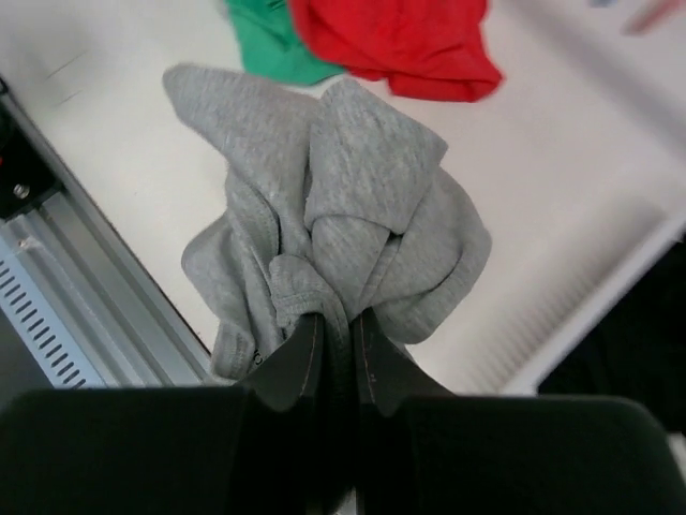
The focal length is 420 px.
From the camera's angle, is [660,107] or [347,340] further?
[660,107]

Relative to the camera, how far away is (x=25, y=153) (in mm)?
441

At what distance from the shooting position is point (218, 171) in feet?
1.473

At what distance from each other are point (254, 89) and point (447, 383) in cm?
33.5

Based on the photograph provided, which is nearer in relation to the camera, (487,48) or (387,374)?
(387,374)

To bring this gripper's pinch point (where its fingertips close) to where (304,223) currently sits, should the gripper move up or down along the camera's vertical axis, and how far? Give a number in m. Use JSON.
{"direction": "up", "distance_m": 0.029}

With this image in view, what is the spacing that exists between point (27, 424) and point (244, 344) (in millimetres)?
111

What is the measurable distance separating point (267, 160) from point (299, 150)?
11mm

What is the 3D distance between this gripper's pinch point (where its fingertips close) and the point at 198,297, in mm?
300

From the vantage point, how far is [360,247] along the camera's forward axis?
11.2cm

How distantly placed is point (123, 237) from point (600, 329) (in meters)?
0.462

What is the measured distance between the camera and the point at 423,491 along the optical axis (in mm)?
30

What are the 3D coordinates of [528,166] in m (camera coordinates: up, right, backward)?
(0.104, 0.200, -0.450)

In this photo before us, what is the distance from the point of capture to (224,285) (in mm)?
136

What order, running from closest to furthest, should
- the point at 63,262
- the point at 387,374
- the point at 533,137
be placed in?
the point at 387,374 < the point at 63,262 < the point at 533,137

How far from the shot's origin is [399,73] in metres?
0.458

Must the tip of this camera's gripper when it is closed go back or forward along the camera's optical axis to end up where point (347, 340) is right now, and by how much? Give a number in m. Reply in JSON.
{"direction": "back", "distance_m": 0.035}

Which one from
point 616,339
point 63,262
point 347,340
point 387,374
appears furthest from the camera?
point 63,262

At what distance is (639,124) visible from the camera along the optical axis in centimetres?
46.4

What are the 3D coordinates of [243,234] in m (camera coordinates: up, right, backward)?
(0.009, -0.030, -0.125)

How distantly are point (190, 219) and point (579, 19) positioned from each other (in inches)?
20.24

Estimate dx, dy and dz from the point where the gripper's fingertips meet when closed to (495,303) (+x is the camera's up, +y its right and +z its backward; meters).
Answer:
(-0.022, 0.151, -0.264)

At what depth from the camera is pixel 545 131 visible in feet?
1.514

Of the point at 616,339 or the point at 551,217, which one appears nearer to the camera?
the point at 616,339

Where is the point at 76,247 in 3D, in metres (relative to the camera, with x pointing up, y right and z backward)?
(0.016, -0.276, -0.427)

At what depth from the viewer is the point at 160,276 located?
420 mm

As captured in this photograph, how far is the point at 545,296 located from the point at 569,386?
93mm
